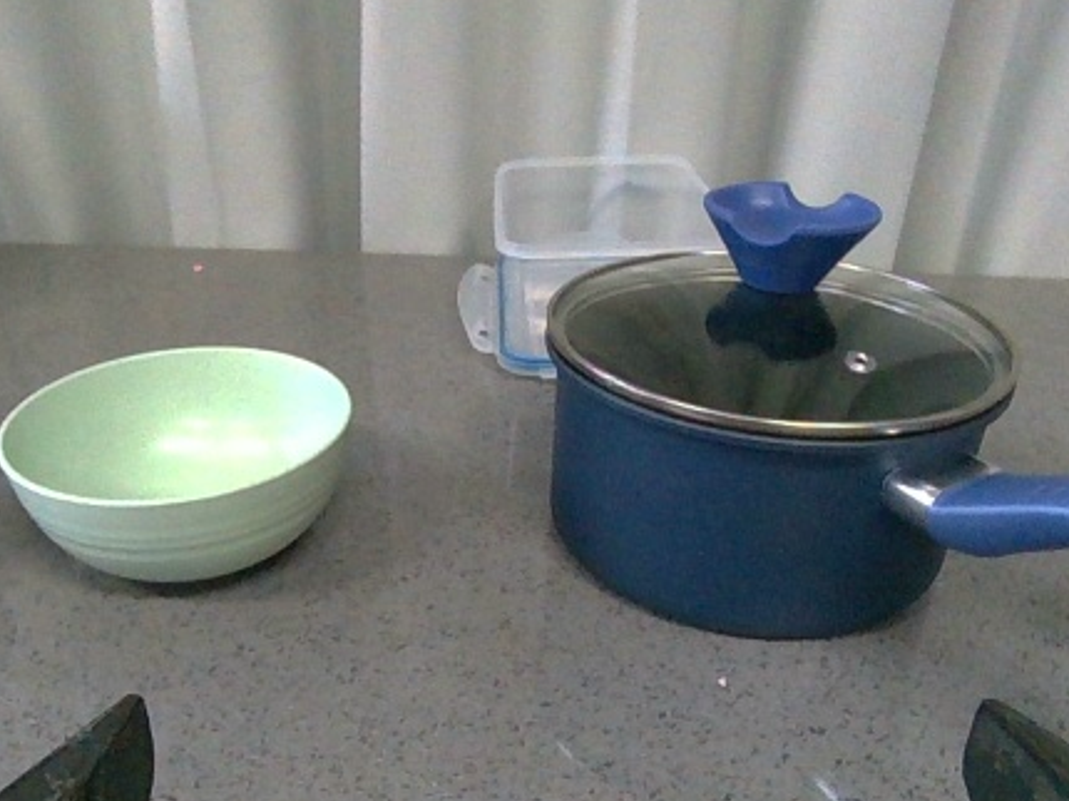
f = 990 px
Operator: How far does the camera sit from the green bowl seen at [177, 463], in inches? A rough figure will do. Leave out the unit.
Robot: 17
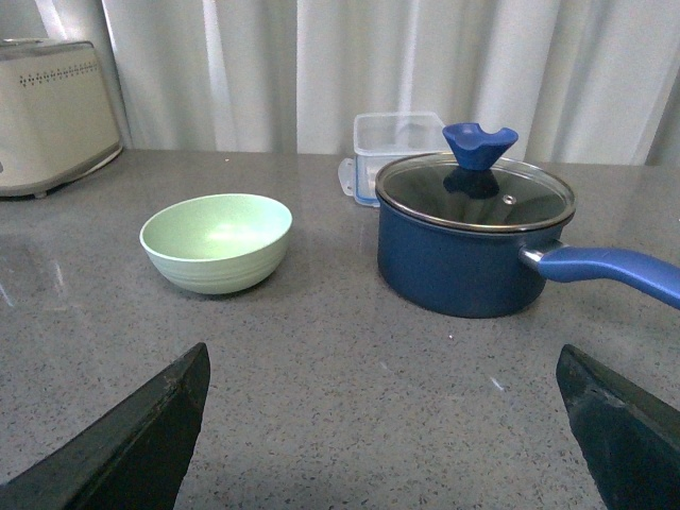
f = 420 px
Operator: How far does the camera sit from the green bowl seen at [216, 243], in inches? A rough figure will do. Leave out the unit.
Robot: 17
